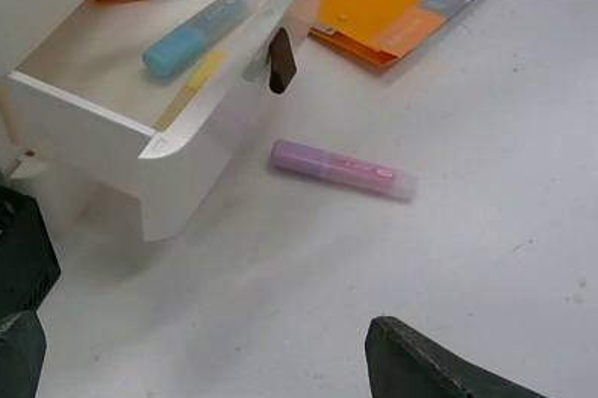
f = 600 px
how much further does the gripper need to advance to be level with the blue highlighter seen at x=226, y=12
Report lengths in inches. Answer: Still 13.0 in.
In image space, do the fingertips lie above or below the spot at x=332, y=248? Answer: The fingertips appear below the spot at x=332, y=248 in the frame.
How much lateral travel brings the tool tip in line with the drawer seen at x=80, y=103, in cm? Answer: 6.9 cm left, more or less.
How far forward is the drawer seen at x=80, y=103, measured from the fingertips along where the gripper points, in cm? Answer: Something like 17.4 cm.
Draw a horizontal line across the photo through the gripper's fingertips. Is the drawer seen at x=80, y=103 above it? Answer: Yes.
